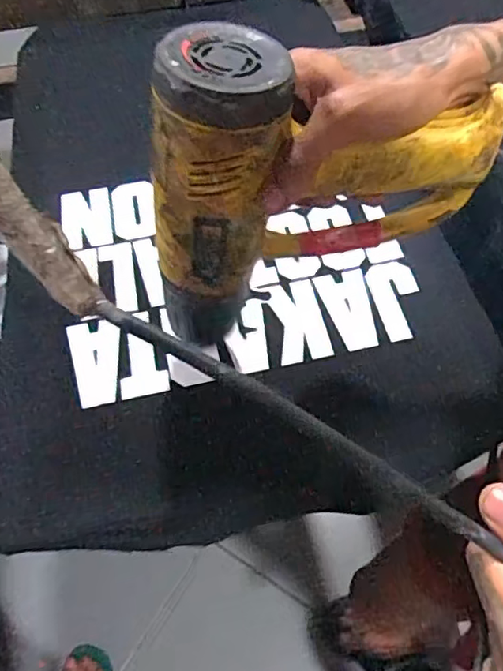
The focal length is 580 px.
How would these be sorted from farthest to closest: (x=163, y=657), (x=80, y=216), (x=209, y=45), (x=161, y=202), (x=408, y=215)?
(x=163, y=657) → (x=80, y=216) → (x=408, y=215) → (x=161, y=202) → (x=209, y=45)

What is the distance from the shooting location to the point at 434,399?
47.7 centimetres

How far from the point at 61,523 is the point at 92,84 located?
2.038 feet

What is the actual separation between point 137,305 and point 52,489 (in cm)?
16.2

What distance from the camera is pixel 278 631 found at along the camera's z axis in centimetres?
127.9

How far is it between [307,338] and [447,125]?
0.749ft

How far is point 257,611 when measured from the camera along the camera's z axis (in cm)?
129.1

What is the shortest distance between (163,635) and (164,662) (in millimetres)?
47

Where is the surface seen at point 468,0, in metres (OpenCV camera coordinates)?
(0.312, -0.483, 0.785)

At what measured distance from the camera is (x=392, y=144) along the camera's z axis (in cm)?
30.5

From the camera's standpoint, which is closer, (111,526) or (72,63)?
(111,526)

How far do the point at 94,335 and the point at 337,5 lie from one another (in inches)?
23.55

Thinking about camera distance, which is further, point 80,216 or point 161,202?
point 80,216

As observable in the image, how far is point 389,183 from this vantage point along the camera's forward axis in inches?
12.74

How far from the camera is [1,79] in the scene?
748 millimetres

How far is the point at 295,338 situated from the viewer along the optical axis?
1.614 ft

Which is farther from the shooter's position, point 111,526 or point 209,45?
point 111,526

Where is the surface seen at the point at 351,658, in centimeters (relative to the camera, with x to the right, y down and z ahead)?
(18.5, 58.6, 110.5)

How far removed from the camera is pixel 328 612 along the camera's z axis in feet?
3.807

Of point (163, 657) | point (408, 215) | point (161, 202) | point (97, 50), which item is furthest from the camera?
point (163, 657)

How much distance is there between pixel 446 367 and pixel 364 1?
580 mm

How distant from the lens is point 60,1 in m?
0.712

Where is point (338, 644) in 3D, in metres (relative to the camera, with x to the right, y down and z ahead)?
(0.163, 0.571, 1.125)
